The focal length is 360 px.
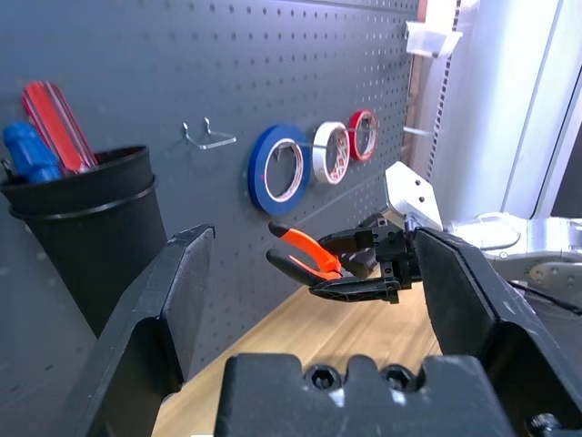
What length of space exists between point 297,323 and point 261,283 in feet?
0.267

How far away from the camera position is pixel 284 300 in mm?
564

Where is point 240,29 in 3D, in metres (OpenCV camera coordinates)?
(-0.050, -0.192, 0.366)

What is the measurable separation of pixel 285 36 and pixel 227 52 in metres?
0.095

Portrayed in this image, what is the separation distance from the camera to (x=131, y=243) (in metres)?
0.212

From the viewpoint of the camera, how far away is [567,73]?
2.689 ft

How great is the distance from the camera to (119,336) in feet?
0.246

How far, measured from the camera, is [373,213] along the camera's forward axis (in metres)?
0.770

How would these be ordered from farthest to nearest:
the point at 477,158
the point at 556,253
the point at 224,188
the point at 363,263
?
the point at 477,158
the point at 363,263
the point at 224,188
the point at 556,253

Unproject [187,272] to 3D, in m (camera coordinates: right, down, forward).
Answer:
(-0.029, 0.015, 0.102)

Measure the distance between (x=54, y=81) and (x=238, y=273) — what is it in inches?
11.26

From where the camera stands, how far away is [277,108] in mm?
440

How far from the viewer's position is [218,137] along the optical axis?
379mm

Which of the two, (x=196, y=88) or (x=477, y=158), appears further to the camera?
(x=477, y=158)

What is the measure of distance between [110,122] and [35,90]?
5.7 centimetres

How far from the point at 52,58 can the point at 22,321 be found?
0.635 feet

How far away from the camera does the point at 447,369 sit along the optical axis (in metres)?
0.064

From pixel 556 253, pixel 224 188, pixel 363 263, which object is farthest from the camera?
pixel 363 263

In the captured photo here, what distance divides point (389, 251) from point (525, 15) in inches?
30.82

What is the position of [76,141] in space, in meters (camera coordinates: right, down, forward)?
(-0.141, -0.051, 0.238)

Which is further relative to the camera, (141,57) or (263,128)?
(263,128)

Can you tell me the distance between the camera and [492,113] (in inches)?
35.57

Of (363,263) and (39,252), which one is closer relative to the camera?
(39,252)
